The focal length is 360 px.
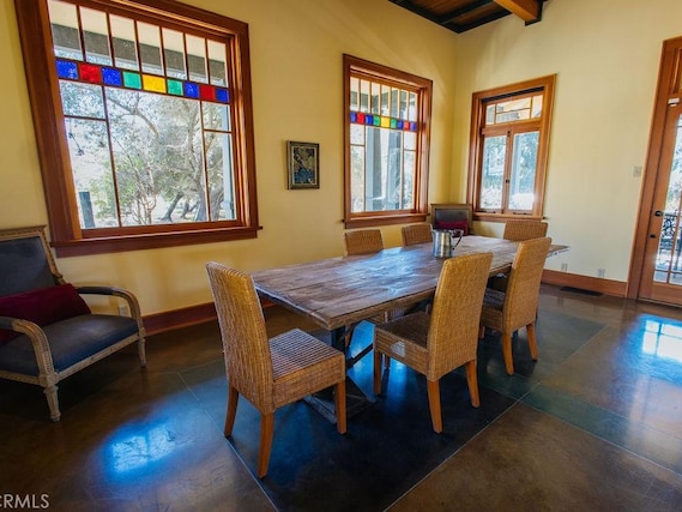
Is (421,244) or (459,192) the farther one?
(459,192)

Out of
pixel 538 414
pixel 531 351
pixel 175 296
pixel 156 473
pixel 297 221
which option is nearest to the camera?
pixel 156 473

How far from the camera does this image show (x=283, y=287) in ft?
6.55

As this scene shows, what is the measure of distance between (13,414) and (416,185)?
4803mm

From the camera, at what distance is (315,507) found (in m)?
1.46

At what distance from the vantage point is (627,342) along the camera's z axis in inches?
115

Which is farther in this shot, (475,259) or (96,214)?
(96,214)

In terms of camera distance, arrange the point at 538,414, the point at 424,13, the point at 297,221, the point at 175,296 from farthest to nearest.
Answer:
1. the point at 424,13
2. the point at 297,221
3. the point at 175,296
4. the point at 538,414

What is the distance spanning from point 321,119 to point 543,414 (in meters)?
3.38

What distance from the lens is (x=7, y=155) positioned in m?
2.44

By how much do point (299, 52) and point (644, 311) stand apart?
4456 mm

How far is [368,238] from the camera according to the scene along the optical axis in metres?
3.11

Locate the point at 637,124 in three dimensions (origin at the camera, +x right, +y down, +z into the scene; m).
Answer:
(3.22, -1.43, 3.79)

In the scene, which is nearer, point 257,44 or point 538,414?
point 538,414

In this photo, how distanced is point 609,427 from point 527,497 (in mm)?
797

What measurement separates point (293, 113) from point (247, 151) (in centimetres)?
69

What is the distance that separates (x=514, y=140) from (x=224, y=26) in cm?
386

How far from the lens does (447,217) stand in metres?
5.21

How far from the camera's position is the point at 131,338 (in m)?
2.48

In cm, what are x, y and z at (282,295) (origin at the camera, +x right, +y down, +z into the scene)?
(-30, 21, 186)

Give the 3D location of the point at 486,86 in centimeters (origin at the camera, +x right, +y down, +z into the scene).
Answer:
(207, -240, 501)

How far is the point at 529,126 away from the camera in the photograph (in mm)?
4690

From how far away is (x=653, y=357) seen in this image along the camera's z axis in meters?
2.65
